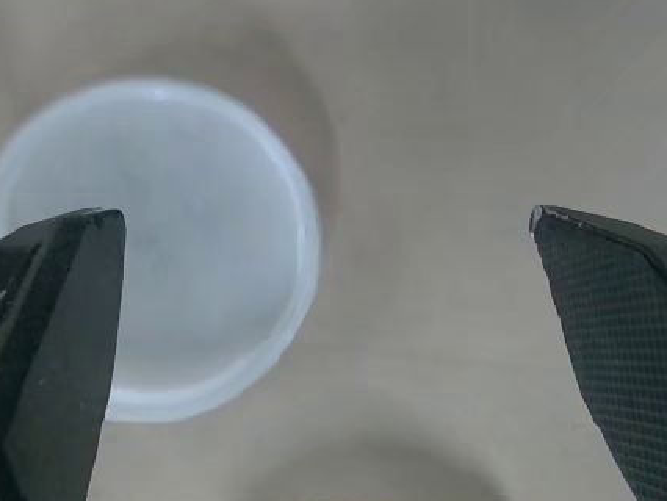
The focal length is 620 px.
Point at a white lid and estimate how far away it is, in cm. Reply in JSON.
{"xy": [210, 190], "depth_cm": 12.2}
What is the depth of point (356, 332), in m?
0.123
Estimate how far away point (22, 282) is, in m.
0.067
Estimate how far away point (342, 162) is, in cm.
12.4
